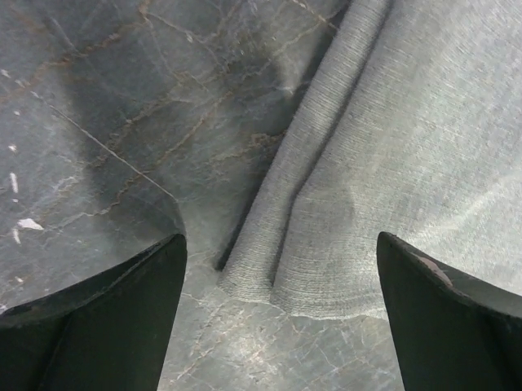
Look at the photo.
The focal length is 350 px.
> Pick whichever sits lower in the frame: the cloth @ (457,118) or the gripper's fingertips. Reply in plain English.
The gripper's fingertips are lower in the frame.
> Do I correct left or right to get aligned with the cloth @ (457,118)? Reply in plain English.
Should be right.
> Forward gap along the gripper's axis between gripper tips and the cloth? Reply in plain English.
5 cm more.
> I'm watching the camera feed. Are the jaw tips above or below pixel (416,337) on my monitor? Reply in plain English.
In the photo, the jaw tips are above pixel (416,337).
